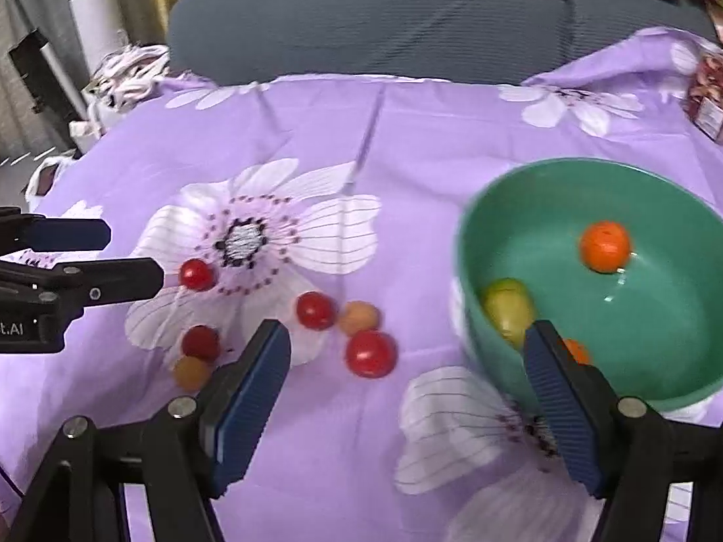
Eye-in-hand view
I'm curious how wide the red fruit seen at (x=371, y=351) is.
(A) 32 millimeters (B) 18 millimeters
=> A
For this image, determine the depth of the green bowl seen at (x=670, y=325).
(A) 250 millimeters (B) 357 millimeters
=> A
Report the depth value at the orange tomato seen at (x=605, y=245).
(A) 569 millimeters (B) 284 millimeters (C) 1136 millimeters (D) 142 millimeters
=> B
How far off is the red fruit seen at (x=371, y=351) from whoever took this picture?
(A) 237 millimeters (B) 412 millimeters
=> A
